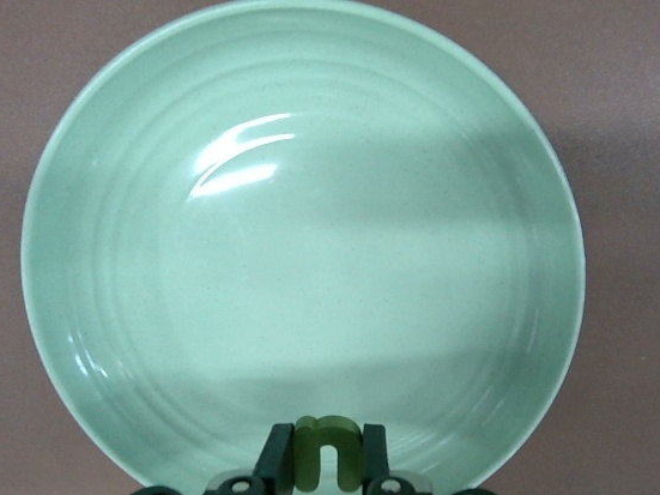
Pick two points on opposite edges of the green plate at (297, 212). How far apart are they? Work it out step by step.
Physical span ≈ 19.3 cm
Edges: (22, 250), (582, 247)
Apparent span = √((582 − 22)² + (250 − 247)²) = 560 px
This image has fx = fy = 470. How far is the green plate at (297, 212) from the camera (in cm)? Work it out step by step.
Distance = focal length × physical span ÷ apparent span = 470 × 19.3 ÷ 560 = 16.2 cm
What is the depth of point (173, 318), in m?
0.191
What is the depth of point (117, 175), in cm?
17.1
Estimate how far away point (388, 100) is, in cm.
16.5
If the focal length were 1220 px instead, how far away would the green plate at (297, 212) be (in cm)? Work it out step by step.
Distance = focal length × physical span ÷ apparent span = 1220 × 19.3 ÷ 560 = 42.0 cm
